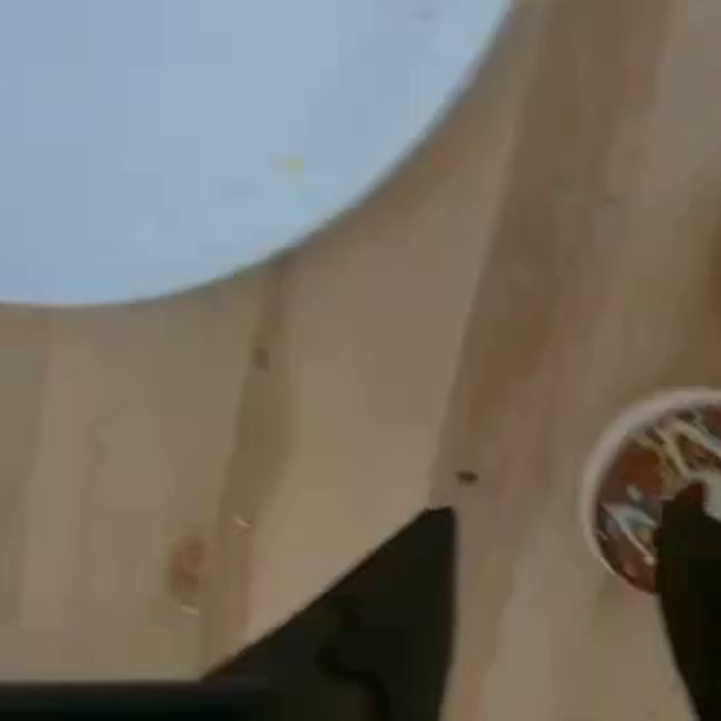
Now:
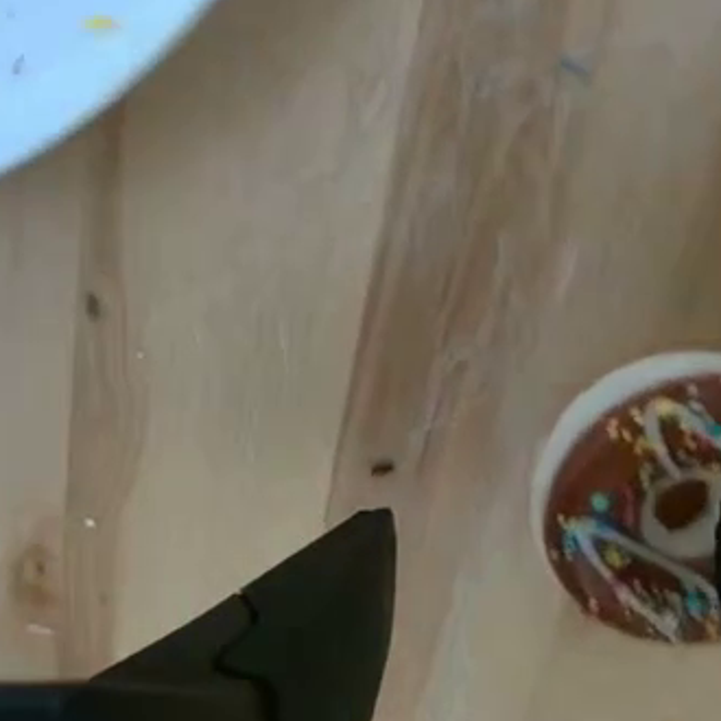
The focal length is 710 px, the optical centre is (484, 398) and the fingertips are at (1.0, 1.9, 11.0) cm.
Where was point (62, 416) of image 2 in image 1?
[228, 440]
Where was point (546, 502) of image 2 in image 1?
[593, 496]
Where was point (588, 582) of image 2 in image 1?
[625, 554]
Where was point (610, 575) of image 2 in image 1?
[642, 548]
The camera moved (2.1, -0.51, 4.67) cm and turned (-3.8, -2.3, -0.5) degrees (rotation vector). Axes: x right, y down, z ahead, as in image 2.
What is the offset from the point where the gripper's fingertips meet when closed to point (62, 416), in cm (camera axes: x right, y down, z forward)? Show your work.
Match in image 1: (228, 440)
Lens distortion: small
Without the rotation = (228, 440) rotated by (3.8, 2.3, 0.5) degrees = (260, 391)
Disparity in x = 260 - 62 = 198 px
Pixels from centre = 260 - 484 = -224 px
Depth = (focal length × move right - pixels from centre × move ahead) / disparity = (710 × 2.1 - (-224) × 4.67) / 198 = (1491 - (-1046.08)) / 198 = 2537.08 / 198 = 12.8 cm
Right of the camera = (x - centre x) × depth / focal length = (62 - 484) × 12.8 / 710 = -7.6 cm
Down from the camera = (y - centre y) × depth / focal length = (416 - 398) × 12.8 / 710 = 0.3 cm
Offset = (right, down, depth) - fingertips = (-7.6, 0.3, 12.8) - (1.0, 1.9, 11.0) = (-8.6, -1.6, 1.8) cm
Is that point where the fingertips would close? no
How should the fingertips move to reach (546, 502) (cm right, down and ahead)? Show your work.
Match in image 1: (593, 496)
Lens distortion: small
Without the rotation = (593, 496) rotated by (3.8, 2.3, 0.5) degrees = (621, 450)
Disparity in x = 621 - 546 = 75 px
Pixels from centre = 621 - 484 = 137 px
Depth = (focal length × move right - pixels from centre × move ahead) / disparity = (710 × 2.1 - 137 × 4.67) / 75 = (1491 - 639.79) / 75 = 851.21 / 75 = 11.3 cm
Right of the camera = (x - centre x) × depth / focal length = (546 - 484) × 11.3 / 710 = 1.0 cm
Down from the camera = (y - centre y) × depth / focal length = (502 - 398) × 11.3 / 710 = 1.7 cm
Offset = (right, down, depth) - fingertips = (1.0, 1.7, 11.3) - (1.0, 1.9, 11.0) = (0.0, -0.2, 0.3) cm
Is that point where the fingertips would close? yes
